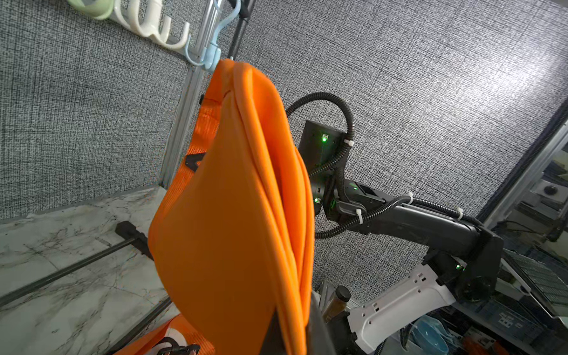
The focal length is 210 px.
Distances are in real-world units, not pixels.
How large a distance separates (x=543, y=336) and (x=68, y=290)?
8.438 ft

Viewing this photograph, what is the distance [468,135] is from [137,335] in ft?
2.877

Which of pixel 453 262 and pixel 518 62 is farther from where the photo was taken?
pixel 518 62

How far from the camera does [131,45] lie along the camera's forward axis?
0.554m

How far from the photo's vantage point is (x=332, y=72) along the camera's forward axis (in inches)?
25.25

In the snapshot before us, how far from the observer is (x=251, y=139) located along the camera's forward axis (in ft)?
0.243

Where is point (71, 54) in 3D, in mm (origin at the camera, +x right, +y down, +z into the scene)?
(-443, -239, 466)

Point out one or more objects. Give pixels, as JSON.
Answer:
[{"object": "blue hook", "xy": [208, 57]}]

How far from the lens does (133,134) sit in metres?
0.669

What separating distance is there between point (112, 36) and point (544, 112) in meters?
1.065

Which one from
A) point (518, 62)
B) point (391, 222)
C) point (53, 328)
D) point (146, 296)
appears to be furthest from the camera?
point (518, 62)

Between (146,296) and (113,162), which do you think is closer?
(146,296)

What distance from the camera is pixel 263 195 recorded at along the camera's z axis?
0.231ft

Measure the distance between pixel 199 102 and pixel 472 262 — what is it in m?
0.828

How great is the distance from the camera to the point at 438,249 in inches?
13.96

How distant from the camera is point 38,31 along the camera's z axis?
41.4cm

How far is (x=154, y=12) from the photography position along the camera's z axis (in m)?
0.258

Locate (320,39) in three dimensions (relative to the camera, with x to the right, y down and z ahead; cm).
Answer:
(11.1, -38.5, 63.6)
